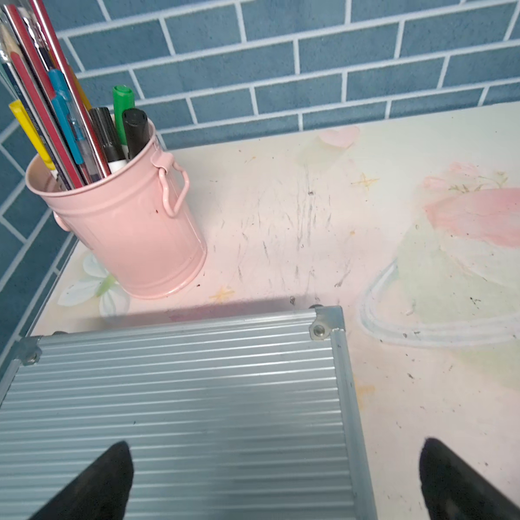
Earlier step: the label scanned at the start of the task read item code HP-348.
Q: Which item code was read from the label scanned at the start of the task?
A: Item code HP-348
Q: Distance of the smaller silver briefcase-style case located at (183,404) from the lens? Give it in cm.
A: 16.4 cm
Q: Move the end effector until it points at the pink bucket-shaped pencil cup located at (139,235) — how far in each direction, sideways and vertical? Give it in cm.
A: Left by 10.4 cm, up by 1.0 cm
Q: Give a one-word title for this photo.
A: Desk
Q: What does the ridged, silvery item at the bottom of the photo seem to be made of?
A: It seems to be made of metal, probably aluminium.
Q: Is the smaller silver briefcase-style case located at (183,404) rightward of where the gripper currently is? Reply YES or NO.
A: NO
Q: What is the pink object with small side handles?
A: It is a bucket-shaped holder filled with pens and pencils.
